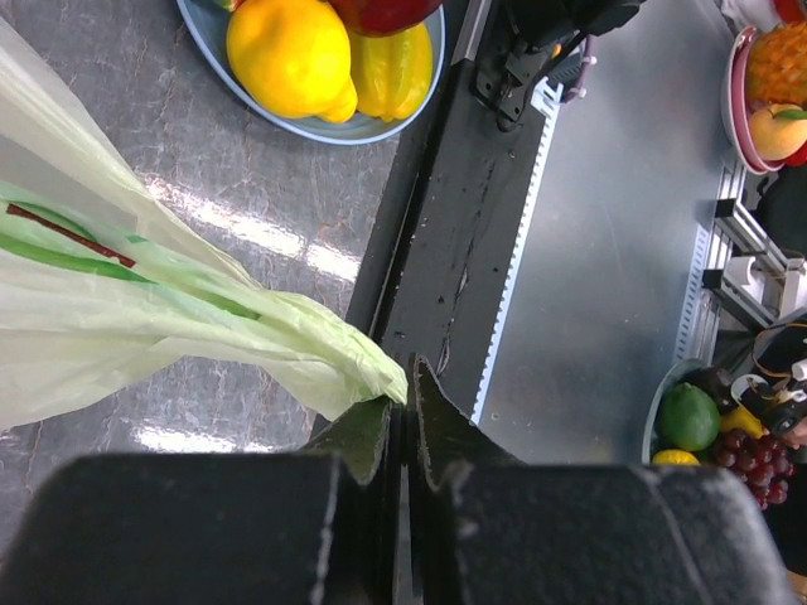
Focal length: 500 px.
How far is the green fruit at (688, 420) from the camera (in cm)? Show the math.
True size ≈ 7.4 cm
Edge pixels: (676, 445), (703, 391)
Size in pixels = √((703 - 676)² + (445 - 391)²) = 60 px
Distance from the camera = focal length · true size / size in pixels = 500 · 7.4 / 60 = 61.7 cm
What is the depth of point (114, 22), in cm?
27.6
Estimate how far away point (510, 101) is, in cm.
45.3
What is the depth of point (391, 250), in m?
0.414
